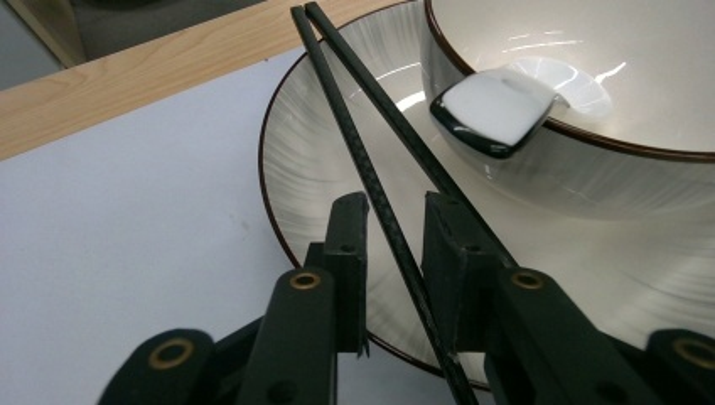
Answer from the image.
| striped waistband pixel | Not in the image. |
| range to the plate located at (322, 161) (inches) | 6 |
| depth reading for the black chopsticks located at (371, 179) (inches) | 4 |
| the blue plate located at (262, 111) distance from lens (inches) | Can't see any blue plate. |
